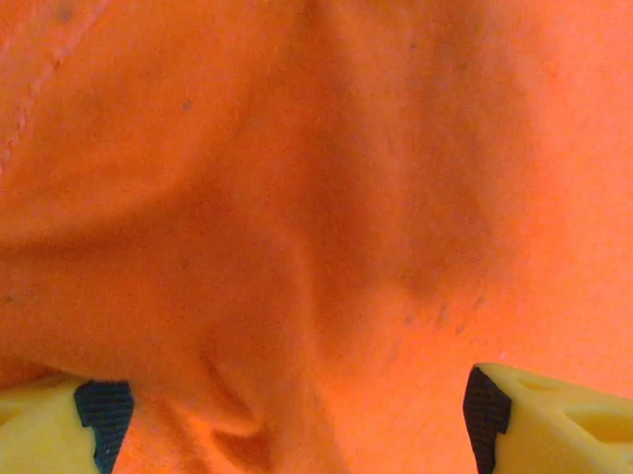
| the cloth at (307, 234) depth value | 0.104 metres. |
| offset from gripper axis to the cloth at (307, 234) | Right by 0.004 metres, then up by 0.025 metres. |
